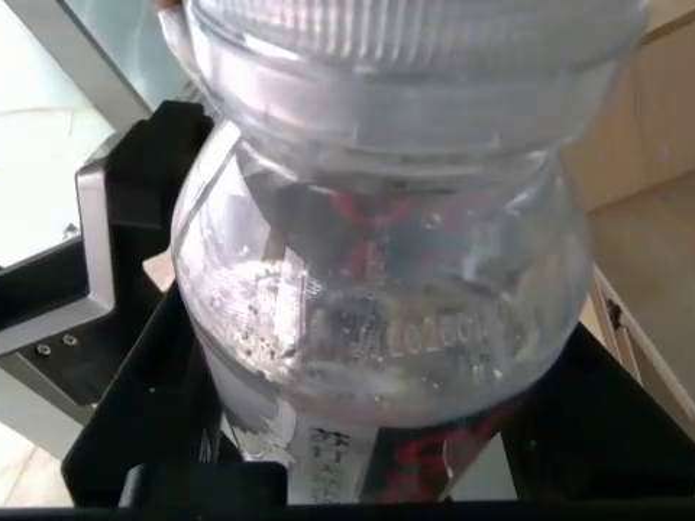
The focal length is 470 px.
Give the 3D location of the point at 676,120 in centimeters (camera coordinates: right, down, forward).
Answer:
(50.7, -21.6, 77.3)

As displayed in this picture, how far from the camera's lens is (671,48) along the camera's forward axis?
2.324 feet

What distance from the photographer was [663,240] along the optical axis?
0.763 metres

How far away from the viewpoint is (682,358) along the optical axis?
62.6 cm

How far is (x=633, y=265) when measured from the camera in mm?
757

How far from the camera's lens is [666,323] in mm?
668

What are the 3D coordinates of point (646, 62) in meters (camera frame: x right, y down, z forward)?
(0.430, -0.286, 0.719)

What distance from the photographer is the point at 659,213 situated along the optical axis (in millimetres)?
804

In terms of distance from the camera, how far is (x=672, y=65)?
2.370ft

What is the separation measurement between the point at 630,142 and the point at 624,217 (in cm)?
12.5

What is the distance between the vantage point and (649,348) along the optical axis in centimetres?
65.3
